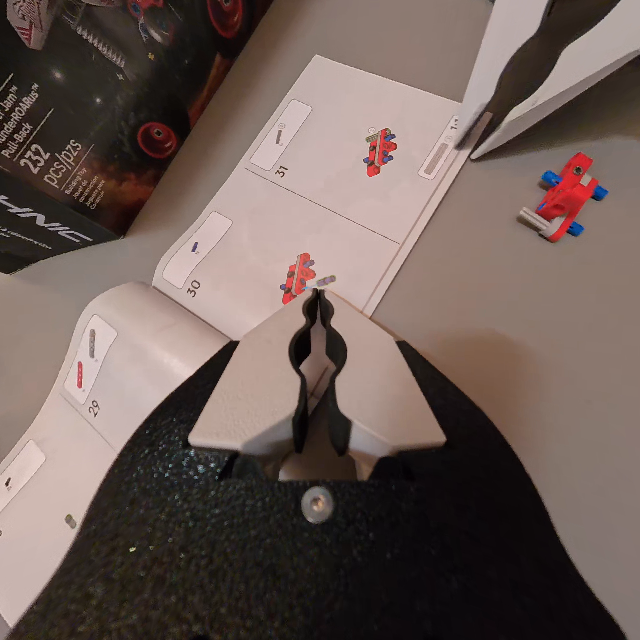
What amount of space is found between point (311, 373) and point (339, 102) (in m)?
0.177

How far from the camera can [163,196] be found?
18.4cm

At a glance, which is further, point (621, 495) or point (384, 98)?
point (384, 98)

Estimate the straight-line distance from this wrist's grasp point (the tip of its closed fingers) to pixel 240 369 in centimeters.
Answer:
7.8

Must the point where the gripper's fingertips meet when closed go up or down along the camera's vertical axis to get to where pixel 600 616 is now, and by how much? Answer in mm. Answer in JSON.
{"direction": "down", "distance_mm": 60}

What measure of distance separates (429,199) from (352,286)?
0.227 feet

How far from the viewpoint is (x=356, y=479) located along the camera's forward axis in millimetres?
135

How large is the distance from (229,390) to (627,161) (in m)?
0.232

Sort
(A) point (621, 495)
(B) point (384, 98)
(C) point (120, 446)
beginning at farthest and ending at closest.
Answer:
(B) point (384, 98), (C) point (120, 446), (A) point (621, 495)

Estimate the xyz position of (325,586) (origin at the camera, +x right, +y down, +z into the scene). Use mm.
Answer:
(1, 40, 41)

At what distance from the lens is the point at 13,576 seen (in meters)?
0.148

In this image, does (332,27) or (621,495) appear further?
(332,27)

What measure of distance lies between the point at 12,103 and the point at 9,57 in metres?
0.016

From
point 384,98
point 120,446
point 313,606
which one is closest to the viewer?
point 313,606

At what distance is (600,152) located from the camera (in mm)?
149

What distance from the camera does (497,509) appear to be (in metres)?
0.053

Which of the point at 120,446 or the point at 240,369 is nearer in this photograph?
the point at 240,369

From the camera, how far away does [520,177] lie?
0.502 ft

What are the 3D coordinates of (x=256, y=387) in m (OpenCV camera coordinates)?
(-0.019, 0.020, 0.079)

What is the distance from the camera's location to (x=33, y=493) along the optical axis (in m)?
0.155

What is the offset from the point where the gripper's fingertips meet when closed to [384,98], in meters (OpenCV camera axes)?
(0.042, -0.129, 0.022)

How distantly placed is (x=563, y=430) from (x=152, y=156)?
0.279m

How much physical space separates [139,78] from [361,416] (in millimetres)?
210

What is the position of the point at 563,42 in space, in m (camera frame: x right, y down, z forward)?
(0.149, -0.170, 0.165)

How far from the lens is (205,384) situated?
0.261 feet

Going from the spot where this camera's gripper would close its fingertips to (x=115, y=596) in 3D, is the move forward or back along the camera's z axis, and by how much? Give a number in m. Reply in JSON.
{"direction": "back", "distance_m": 0.113}

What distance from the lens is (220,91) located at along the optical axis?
7.65 inches
